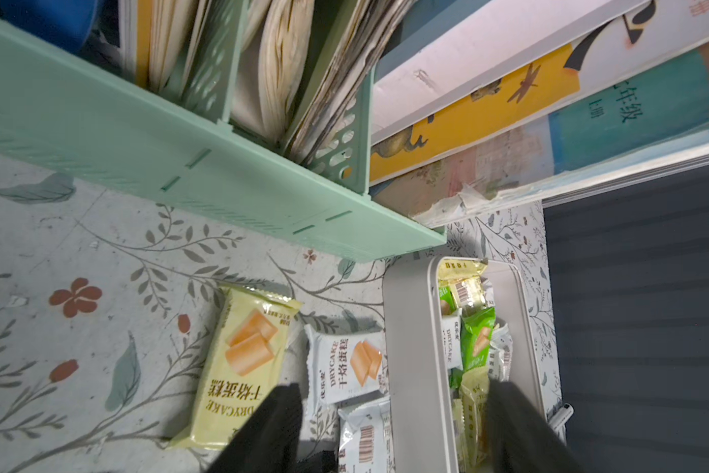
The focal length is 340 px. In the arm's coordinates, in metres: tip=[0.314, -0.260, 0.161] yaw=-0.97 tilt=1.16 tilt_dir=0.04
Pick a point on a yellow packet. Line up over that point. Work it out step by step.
Yellow packet: at (246, 353)
Where the gripper would land: (178, 386)
Gap right in the picture ≈ 0.027 m
Gap up in the picture ≈ 0.016 m
Picture right, in the arm's axes = (cos(yaw), sin(yaw)) = (cos(-0.97), sin(-0.97)) = (0.565, -0.825)
Picture up, in the arm's axes = (-sin(yaw), cos(yaw)) = (0.825, 0.565)
Move = gap right × picture right + gap up × picture up = 0.027 × (0.565, -0.825) + 0.016 × (0.825, 0.565) = (0.028, -0.013) m
Goal = tip + move = (0.314, -0.260) + (0.028, -0.013) = (0.342, -0.273) m
Distance to move = √(0.028² + (-0.013)²) = 0.031 m
Already lined up (within 0.02 m)? 0.031 ≥ 0.02, so no
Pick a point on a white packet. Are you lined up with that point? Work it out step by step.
White packet: at (365, 421)
Where the gripper would land: (178, 386)
Gap right in the picture ≈ 0.125 m
Gap up in the picture ≈ -0.024 m
Picture right, in the arm's axes = (cos(yaw), sin(yaw)) = (cos(-0.97), sin(-0.97)) = (0.565, -0.825)
Picture up, in the arm's axes = (-sin(yaw), cos(yaw)) = (0.825, 0.565)
Move = gap right × picture right + gap up × picture up = 0.125 × (0.565, -0.825) + (-0.024) × (0.825, 0.565) = (0.051, -0.117) m
Goal = tip + move = (0.314, -0.260) + (0.051, -0.117) = (0.365, -0.377) m
Distance to move = √(0.051² + (-0.117)²) = 0.128 m
Lined up (within 0.02 m)? 0.128 ≥ 0.02, so no
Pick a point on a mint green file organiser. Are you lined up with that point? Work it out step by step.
Mint green file organiser: at (2, 93)
Where the gripper would land: (178, 386)
Gap right in the picture ≈ -0.096 m
Gap up in the picture ≈ 0.088 m
Picture right, in the arm's axes = (cos(yaw), sin(yaw)) = (cos(-0.97), sin(-0.97)) = (0.565, -0.825)
Picture up, in the arm's axes = (-sin(yaw), cos(yaw)) = (0.825, 0.565)
Move = gap right × picture right + gap up × picture up = -0.096 × (0.565, -0.825) + 0.088 × (0.825, 0.565) = (0.018, 0.129) m
Goal = tip + move = (0.314, -0.260) + (0.018, 0.129) = (0.332, -0.131) m
Distance to move = √(0.018² + 0.129²) = 0.130 m
Lined up (within 0.02 m)? 0.130 ≥ 0.02, so no
